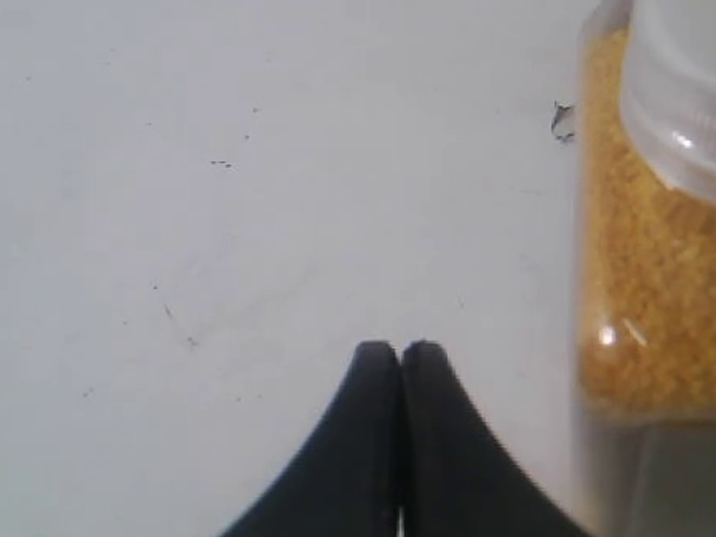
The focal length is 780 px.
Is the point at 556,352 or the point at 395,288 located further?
the point at 395,288

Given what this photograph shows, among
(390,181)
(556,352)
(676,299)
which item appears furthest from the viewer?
(390,181)

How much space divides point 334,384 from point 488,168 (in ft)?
0.326

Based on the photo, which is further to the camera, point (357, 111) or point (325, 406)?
point (357, 111)

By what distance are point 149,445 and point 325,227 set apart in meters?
0.093

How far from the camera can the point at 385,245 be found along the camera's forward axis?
0.278 m

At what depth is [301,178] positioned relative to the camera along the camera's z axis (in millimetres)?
305

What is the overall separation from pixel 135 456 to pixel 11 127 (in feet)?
0.601

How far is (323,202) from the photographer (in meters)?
0.295

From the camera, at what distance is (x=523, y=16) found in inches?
13.17

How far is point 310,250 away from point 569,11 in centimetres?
15.8

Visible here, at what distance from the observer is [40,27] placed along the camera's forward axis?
0.402m

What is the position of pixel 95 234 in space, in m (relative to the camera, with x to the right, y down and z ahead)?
(-0.101, -0.014, 0.309)

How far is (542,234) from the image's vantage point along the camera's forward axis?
0.268m

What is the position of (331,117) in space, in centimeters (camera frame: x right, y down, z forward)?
(-1.1, -6.2, 32.1)

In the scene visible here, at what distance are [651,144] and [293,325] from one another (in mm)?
179

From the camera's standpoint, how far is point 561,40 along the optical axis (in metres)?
0.321

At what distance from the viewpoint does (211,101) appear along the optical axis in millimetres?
342

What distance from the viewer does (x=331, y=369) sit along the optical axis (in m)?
0.254

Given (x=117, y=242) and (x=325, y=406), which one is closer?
(x=325, y=406)

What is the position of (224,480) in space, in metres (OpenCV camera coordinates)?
(-0.039, 0.062, 0.242)

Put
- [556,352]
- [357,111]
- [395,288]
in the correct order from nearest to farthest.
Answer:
[556,352]
[395,288]
[357,111]

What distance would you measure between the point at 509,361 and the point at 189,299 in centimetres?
11.4
